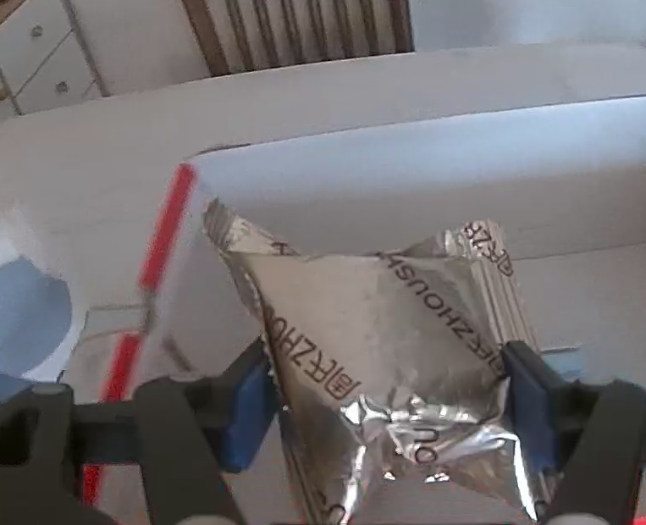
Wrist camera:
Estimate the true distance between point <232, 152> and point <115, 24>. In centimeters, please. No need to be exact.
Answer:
113 centimeters
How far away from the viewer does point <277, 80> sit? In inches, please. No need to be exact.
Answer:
24 inches
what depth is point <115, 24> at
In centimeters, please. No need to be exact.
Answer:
128 centimeters
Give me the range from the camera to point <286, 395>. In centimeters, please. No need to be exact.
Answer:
13 centimeters
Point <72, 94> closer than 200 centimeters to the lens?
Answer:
yes
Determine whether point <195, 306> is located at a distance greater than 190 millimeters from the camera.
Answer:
yes
